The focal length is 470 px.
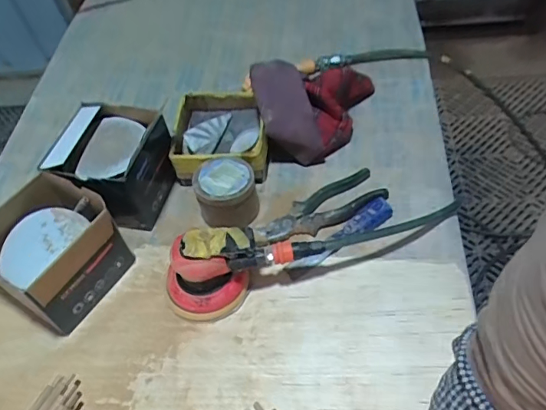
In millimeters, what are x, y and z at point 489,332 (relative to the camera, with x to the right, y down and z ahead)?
(135, 80, 293)

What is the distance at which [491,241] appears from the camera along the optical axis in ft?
4.229

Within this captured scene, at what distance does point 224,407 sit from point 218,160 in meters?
0.316

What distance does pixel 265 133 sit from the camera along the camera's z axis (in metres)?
0.680

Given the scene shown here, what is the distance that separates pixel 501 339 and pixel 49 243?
51.0 centimetres

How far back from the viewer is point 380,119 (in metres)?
0.739

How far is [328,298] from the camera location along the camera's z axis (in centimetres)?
57.4

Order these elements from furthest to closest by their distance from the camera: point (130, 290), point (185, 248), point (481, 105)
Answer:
point (481, 105)
point (130, 290)
point (185, 248)

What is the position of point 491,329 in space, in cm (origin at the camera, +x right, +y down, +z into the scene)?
(13.5, 7.7, 29.0)

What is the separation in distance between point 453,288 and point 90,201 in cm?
45.6

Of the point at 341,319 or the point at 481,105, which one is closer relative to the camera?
the point at 341,319

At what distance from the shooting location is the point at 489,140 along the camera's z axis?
57.51 inches

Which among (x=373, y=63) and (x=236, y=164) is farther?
(x=373, y=63)

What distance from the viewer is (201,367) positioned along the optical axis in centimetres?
54.2

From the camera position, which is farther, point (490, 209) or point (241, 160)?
point (490, 209)

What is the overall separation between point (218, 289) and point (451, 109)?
1200 mm

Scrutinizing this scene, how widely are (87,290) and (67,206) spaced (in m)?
0.120

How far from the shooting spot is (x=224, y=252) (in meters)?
0.537

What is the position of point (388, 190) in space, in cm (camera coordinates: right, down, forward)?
(15.8, -2.0, 64.3)

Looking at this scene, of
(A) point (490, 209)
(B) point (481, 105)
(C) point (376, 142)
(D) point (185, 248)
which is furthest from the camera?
(B) point (481, 105)

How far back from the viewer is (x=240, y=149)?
2.127ft

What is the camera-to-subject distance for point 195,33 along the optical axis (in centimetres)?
90.5

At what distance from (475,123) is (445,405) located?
52.98 inches
